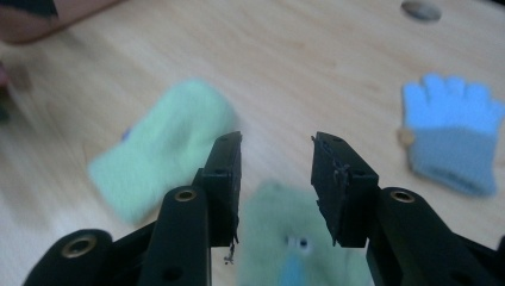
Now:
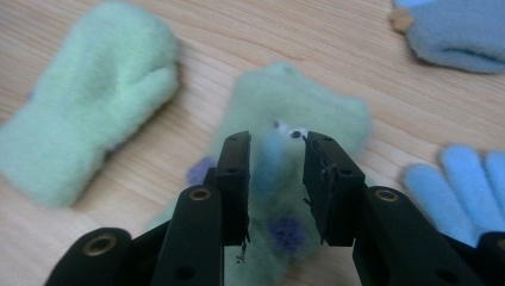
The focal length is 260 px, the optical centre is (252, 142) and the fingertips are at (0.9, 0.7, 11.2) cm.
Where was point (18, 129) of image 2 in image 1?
[114, 160]
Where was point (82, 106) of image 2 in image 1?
[163, 154]
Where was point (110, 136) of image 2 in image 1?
[177, 180]
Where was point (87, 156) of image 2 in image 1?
[158, 191]
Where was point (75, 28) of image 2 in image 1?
[169, 95]
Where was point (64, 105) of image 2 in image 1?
[151, 150]
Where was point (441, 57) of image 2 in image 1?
[430, 174]
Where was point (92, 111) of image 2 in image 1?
[168, 159]
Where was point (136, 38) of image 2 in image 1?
[210, 114]
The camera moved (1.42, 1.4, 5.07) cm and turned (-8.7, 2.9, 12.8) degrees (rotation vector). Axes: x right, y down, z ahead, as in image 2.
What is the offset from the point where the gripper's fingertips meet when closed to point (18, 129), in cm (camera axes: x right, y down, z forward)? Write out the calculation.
Same point in image 1: (114, 160)
Lens distortion: small
With the camera's turn undone = (114, 160) rotated by (8.7, -2.9, -12.8) degrees = (101, 153)
Disparity in x = 101 − 18 = 83 px
Pixels from centre = 101 − 252 = -151 px
Depth = (focal length × move right − pixels from centre × move ahead) ÷ disparity = (260 × 1.42 − (-151) × 5.07) ÷ 83 = (369.2 − (-765.57)) ÷ 83 = 1134.77 ÷ 83 = 13.7 cm
Right of the camera ≈ -12.5 cm
Down from the camera ≈ -0.7 cm
Offset = (right, down, depth) − fingertips = (-12.5, -0.7, 13.7) − (0.9, 0.7, 11.2) = (-13.4, -1.4, 2.5) cm
Is that point where the fingertips would close? no
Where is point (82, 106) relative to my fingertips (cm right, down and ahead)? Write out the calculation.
Same point in image 1: (163, 154)
Lens distortion: small
With the camera's turn undone = (163, 154) rotated by (8.7, -2.9, -12.8) degrees = (149, 136)
Disparity in x = 149 − 82 = 67 px
Pixels from centre = 149 − 252 = -103 px
Depth = (focal length × move right − pixels from centre × move ahead) ÷ disparity = (260 × 1.42 − (-103) × 5.07) ÷ 67 = (369.2 − (-522.21)) ÷ 67 = 891.41 ÷ 67 = 13.3 cm
Right of the camera = (x − centre x) × depth ÷ focal length = (82 − 252) × 13.3 ÷ 260 = -8.7 cm
Down from the camera = (y − centre y) × depth ÷ focal length = (106 − 142) × 13.3 ÷ 260 = -1.8 cm
Offset = (right, down, depth) − fingertips = (-8.7, -1.8, 13.3) − (0.9, 0.7, 11.2) = (-9.6, -2.5, 2.1) cm
Is that point where the fingertips would close? no
